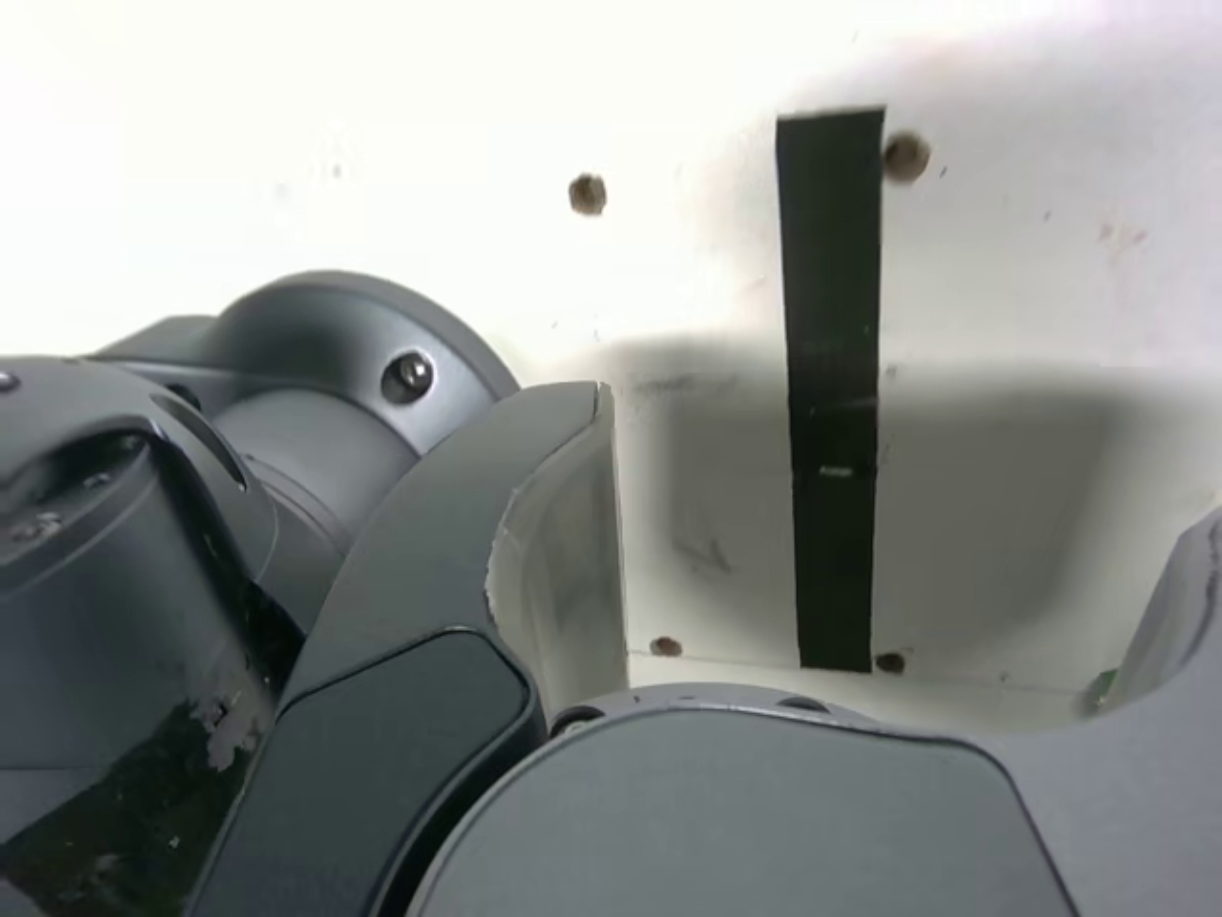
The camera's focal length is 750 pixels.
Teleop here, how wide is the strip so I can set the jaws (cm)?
That'd be about 1.9 cm.
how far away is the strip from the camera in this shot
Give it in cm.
Close to 17.0 cm.
